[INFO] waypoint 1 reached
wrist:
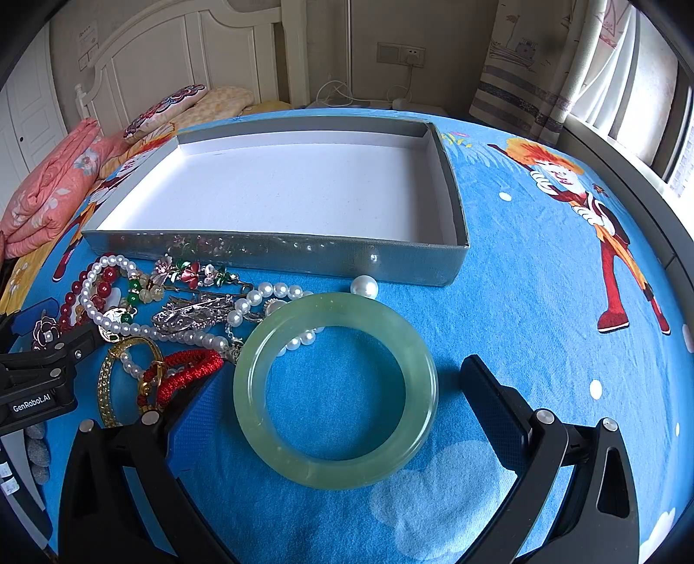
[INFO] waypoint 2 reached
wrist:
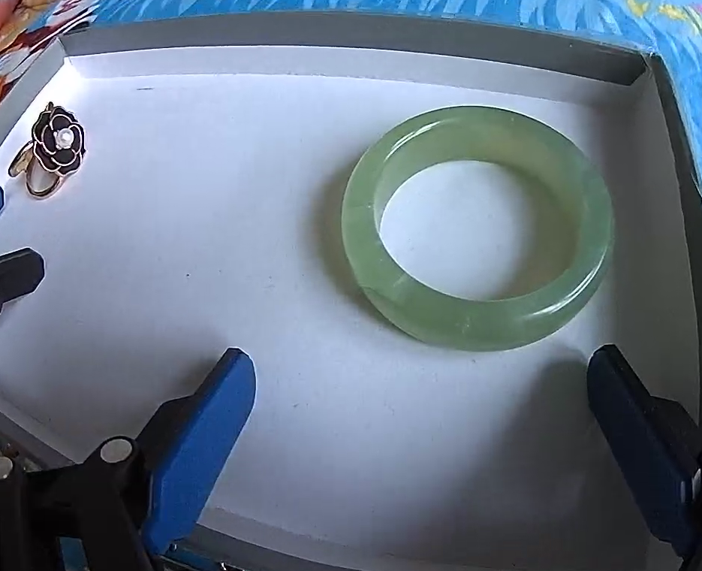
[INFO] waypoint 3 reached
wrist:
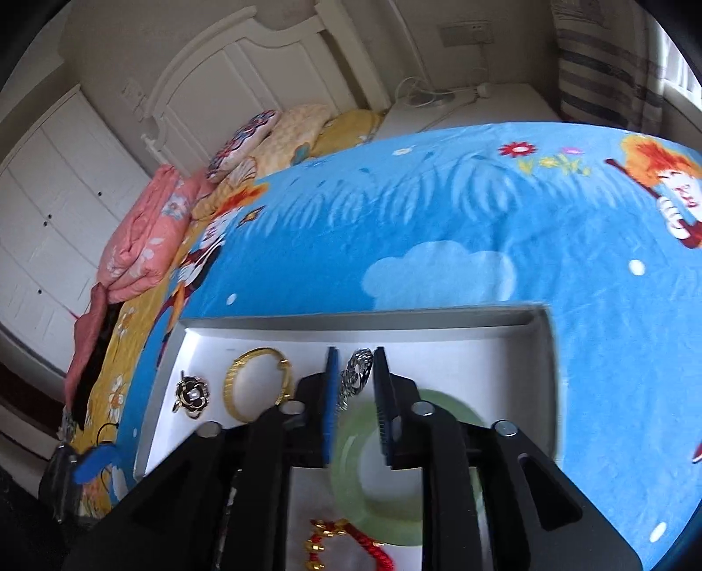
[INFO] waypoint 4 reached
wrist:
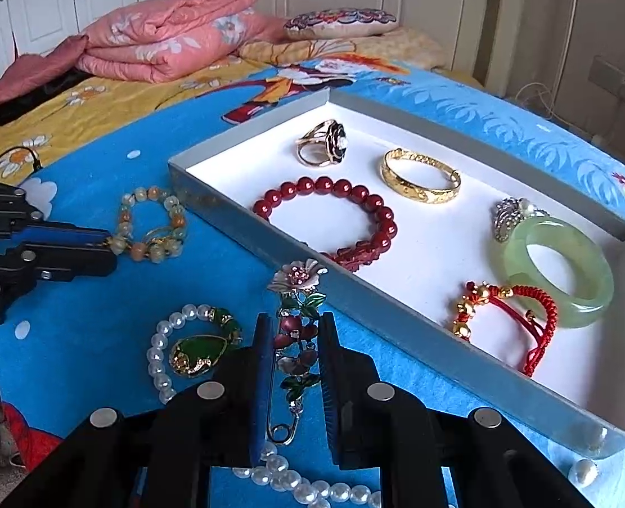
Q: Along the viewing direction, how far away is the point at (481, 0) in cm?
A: Depth: 78.6 cm.
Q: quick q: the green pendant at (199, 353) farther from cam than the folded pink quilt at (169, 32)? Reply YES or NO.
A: NO
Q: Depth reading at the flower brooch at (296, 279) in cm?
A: Estimated at 13.5 cm.
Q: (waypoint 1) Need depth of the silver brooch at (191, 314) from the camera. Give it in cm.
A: 11.7 cm, roughly.
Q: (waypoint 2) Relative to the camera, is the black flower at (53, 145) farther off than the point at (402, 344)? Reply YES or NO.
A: YES
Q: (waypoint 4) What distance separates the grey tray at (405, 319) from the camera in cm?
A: Maybe 13.1 cm.
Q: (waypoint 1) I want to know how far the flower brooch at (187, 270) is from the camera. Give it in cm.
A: Looks like 13.6 cm.
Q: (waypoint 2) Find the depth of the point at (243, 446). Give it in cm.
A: Depth: 11.7 cm.
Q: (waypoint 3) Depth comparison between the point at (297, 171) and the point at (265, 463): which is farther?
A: The more distant is the point at (297, 171).
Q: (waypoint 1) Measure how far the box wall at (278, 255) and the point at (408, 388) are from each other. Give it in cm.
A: Roughly 8.7 cm.
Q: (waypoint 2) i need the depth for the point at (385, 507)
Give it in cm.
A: The depth is 10.6 cm.
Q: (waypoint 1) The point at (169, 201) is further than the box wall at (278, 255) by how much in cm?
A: Around 6.3 cm, I think.
